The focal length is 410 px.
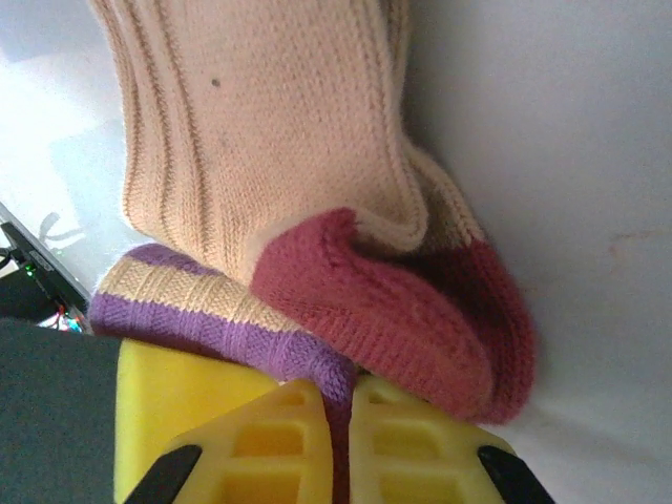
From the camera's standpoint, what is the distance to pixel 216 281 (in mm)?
94

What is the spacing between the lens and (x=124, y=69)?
79 millimetres

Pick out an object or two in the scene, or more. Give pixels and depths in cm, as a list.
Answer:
- cream sock (242, 137): 7.2 cm

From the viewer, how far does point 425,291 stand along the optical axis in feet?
0.212

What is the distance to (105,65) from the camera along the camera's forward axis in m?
0.120

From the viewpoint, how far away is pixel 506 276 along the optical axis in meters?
0.066

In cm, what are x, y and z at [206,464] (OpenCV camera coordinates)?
(-1.8, 3.0, 5.9)

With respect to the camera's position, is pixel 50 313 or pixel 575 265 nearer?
pixel 575 265

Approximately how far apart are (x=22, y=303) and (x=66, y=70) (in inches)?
14.52

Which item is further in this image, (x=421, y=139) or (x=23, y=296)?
(x=23, y=296)

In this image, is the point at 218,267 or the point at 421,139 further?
the point at 218,267

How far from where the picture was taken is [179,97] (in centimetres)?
7.6

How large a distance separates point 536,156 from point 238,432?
0.201 feet

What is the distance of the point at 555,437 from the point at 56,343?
106 millimetres

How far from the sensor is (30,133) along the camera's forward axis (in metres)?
0.218

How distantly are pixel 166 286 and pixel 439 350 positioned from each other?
6.3 cm

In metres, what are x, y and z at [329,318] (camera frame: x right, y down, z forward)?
(-0.001, 0.011, 0.070)

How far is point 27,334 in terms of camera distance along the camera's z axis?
0.092m
